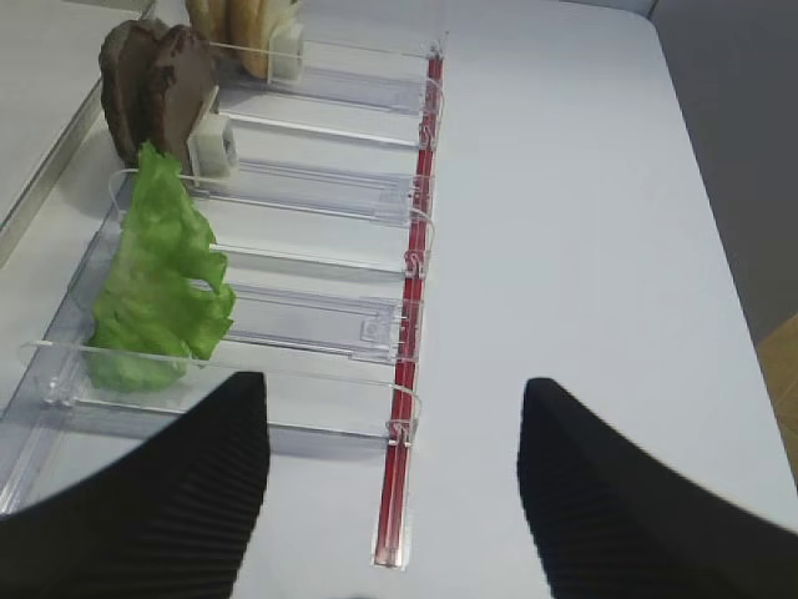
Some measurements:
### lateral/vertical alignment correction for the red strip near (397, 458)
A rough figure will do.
left: 0.00 meters, down: 0.12 meters

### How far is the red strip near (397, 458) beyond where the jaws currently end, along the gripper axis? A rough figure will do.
0.14 meters

